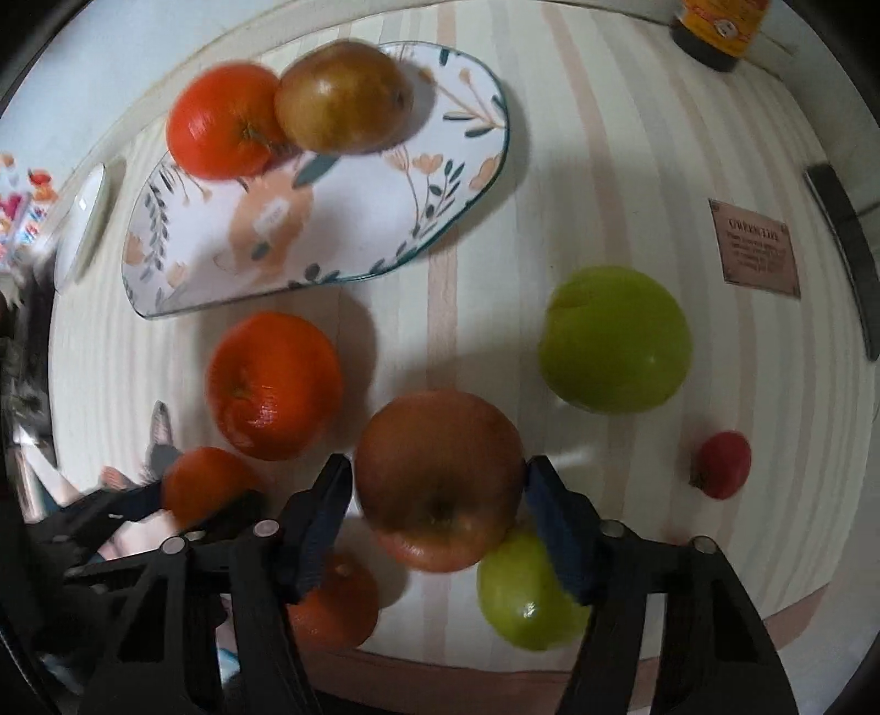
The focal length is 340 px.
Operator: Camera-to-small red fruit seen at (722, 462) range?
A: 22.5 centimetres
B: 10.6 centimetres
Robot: B
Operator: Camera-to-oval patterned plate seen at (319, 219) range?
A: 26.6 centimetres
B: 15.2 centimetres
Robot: B
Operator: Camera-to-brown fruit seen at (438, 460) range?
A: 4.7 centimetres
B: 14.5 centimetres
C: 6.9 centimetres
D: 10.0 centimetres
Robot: D
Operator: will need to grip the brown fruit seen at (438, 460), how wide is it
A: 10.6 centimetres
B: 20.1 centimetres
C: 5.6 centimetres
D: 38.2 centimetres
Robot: C
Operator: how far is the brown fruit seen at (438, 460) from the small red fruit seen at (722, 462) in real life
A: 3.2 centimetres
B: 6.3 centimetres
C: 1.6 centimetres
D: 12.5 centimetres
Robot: D
